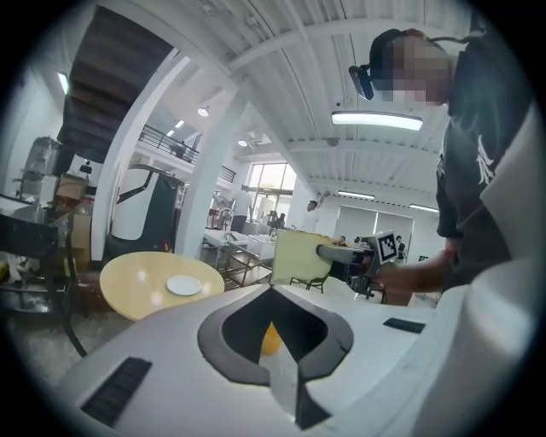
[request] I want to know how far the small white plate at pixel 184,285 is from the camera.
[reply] 1.5 feet
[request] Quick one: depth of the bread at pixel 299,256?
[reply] 0.8 feet
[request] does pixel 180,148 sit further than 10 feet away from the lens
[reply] Yes
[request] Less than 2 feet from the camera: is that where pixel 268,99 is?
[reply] No
